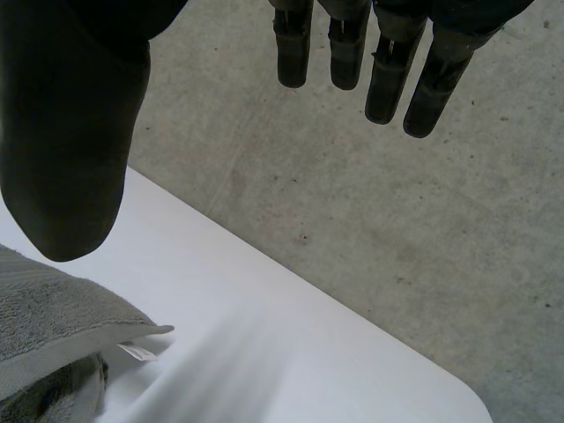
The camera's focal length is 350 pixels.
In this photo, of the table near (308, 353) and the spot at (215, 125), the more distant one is the spot at (215, 125).
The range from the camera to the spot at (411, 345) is 68.5 cm.
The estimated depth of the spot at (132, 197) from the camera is 64.9 cm.
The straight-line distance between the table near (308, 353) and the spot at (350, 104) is 43.9 cm.
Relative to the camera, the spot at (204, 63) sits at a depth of 70.9 cm.
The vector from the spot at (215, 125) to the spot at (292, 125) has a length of 16.4 cm.
